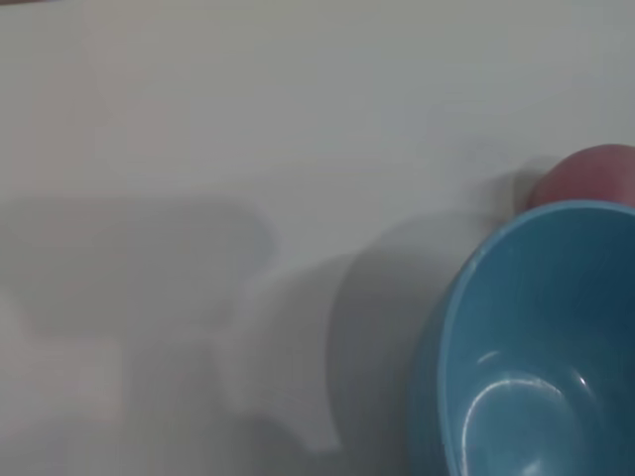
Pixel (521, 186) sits 30.3 centimetres from the camera.
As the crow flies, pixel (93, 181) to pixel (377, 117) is 13.6 centimetres.
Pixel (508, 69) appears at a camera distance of 33.8 centimetres.
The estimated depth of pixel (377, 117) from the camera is 29.6 centimetres.
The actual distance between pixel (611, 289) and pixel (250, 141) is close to 15.6 centimetres.
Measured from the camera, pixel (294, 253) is 25.2 centimetres away.
